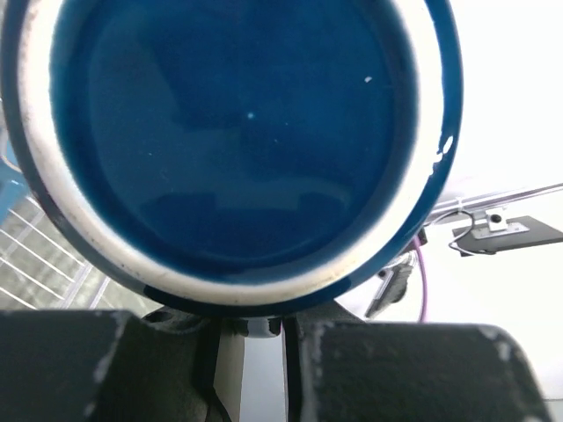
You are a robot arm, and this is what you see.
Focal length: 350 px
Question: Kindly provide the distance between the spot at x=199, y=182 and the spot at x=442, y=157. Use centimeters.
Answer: Roughly 4.7 cm.

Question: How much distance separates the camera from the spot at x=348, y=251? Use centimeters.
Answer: Its depth is about 7.0 cm.

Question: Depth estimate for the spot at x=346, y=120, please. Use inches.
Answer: Approximately 2.6 in.

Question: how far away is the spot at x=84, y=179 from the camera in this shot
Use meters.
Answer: Close to 0.066 m.

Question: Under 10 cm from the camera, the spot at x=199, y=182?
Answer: Yes.

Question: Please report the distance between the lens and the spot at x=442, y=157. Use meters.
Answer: I'd say 0.065 m.

